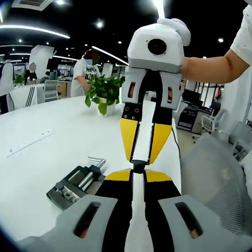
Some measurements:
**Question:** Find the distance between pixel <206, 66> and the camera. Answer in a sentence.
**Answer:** Its depth is about 188 mm.

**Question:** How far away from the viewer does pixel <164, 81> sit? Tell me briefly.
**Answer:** 140 mm.

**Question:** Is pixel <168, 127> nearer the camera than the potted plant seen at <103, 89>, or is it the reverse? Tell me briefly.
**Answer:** Looks like pixel <168, 127>.

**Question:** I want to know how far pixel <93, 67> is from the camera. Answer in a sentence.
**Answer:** I'd say 1605 mm.

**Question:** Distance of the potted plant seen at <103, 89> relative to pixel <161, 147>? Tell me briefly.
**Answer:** 671 mm

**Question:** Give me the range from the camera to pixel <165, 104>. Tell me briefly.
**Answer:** Roughly 129 mm from the viewpoint.

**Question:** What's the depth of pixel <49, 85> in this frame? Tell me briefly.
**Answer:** 2343 mm from the camera.

